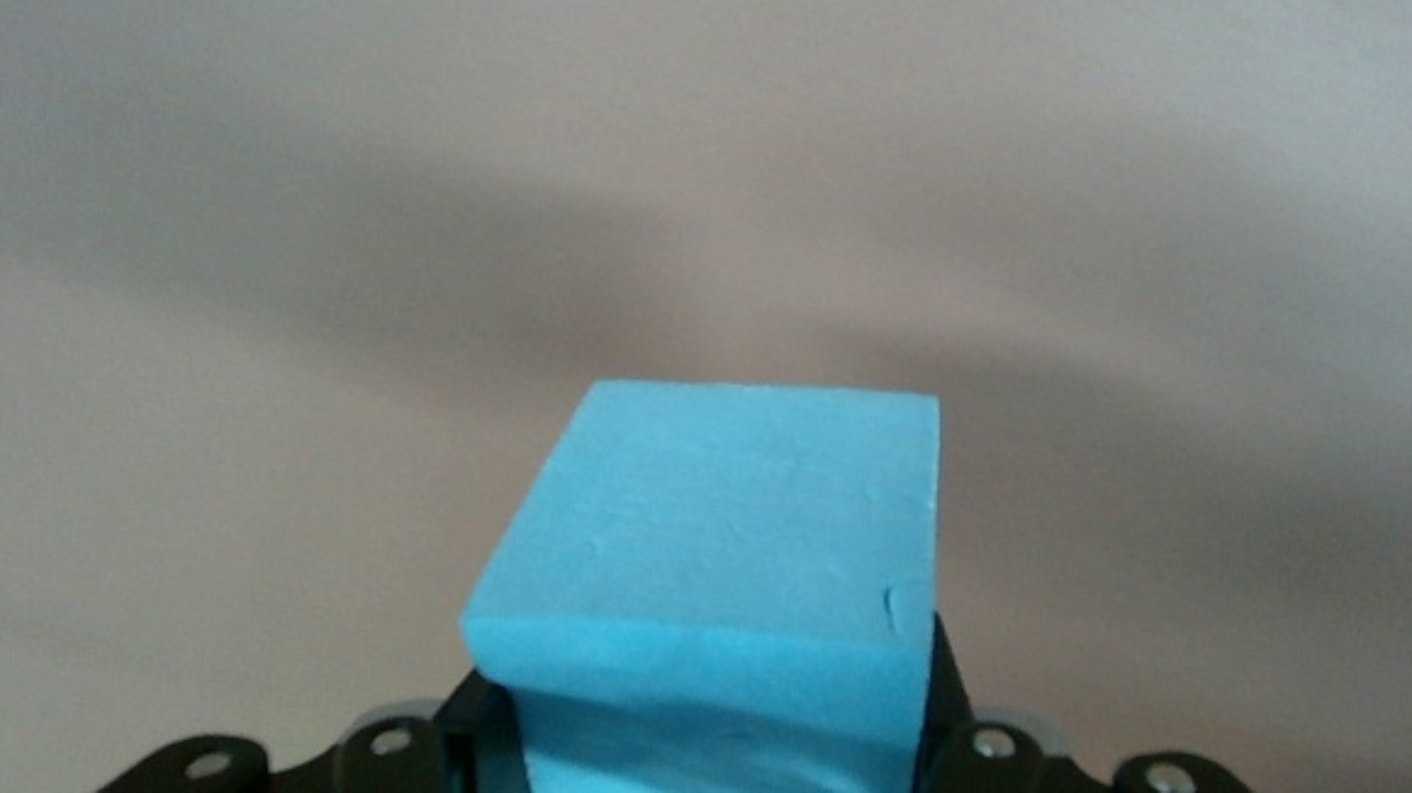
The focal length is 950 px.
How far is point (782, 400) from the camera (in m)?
0.164
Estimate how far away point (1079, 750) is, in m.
0.347
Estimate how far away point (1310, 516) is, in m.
0.308
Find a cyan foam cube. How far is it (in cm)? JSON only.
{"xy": [699, 609], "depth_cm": 12.0}
